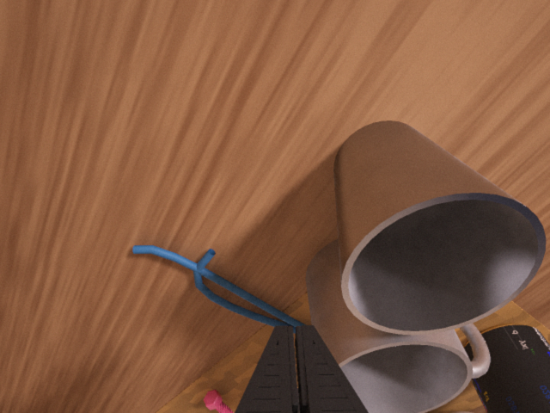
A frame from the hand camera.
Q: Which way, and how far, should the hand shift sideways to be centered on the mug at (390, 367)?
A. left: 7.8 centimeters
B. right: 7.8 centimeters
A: B. right: 7.8 centimeters
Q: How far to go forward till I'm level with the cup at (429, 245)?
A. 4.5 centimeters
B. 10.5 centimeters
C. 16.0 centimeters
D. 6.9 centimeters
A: D. 6.9 centimeters
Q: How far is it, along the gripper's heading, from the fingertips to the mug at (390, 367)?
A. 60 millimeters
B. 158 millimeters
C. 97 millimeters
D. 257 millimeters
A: A. 60 millimeters
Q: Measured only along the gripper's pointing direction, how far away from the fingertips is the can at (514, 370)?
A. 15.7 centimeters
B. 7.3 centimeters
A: B. 7.3 centimeters
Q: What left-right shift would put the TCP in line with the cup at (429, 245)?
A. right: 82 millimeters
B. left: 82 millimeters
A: A. right: 82 millimeters
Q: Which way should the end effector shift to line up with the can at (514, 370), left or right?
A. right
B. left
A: A. right
